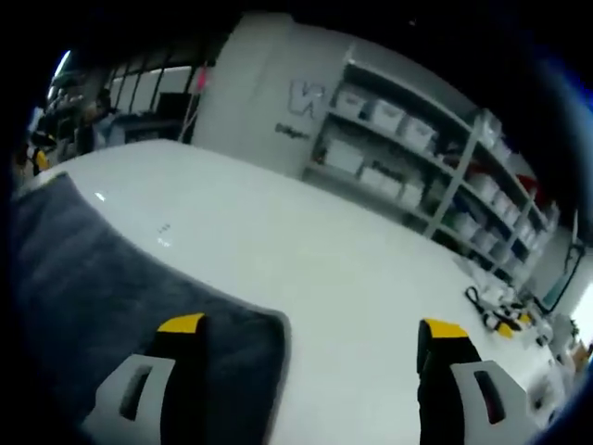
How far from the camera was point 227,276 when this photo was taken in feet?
0.78

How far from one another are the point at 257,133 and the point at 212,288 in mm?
2488

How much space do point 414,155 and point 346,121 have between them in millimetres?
952

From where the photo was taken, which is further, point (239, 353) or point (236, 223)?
point (236, 223)

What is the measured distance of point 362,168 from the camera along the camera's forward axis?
6.716 ft

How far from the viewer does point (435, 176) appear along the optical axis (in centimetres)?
213.4

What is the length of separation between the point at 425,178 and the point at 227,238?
2634 mm

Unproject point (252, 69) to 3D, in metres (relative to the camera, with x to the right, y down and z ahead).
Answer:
(-0.716, -2.072, 1.799)

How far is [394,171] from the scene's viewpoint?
2253 mm

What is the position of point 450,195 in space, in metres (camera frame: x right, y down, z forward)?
(1.477, -0.376, 1.634)

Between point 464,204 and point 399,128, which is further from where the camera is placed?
point 464,204

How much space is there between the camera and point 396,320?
0.27m

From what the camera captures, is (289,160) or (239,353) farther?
(289,160)

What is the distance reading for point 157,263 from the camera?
19.5 cm

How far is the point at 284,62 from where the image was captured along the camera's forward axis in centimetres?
179.5

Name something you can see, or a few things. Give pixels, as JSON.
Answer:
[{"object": "towel", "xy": [102, 297]}]

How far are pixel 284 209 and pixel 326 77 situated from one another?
7.625ft

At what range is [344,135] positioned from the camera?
2.16 m
